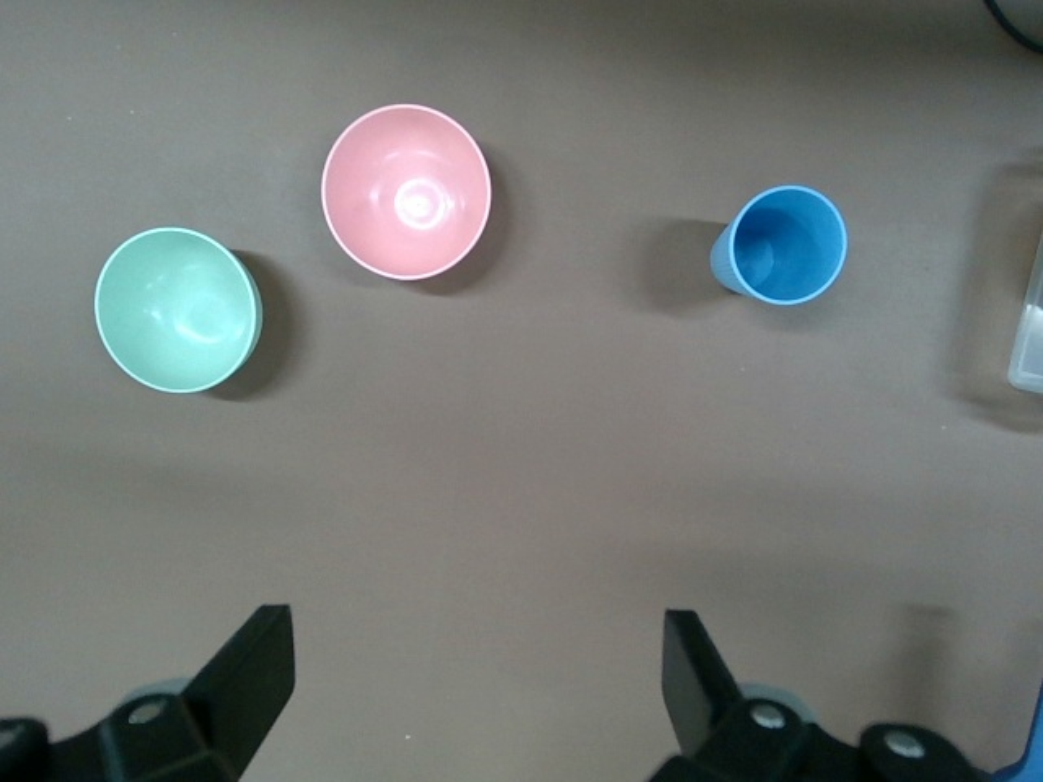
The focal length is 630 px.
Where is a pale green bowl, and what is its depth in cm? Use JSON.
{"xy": [176, 311], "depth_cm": 54.5}
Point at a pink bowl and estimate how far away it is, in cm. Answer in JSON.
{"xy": [408, 191], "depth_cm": 53.2}
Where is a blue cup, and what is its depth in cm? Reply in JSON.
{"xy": [783, 246], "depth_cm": 51.6}
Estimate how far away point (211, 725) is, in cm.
11.3
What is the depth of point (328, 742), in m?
0.602
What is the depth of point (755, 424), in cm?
55.1
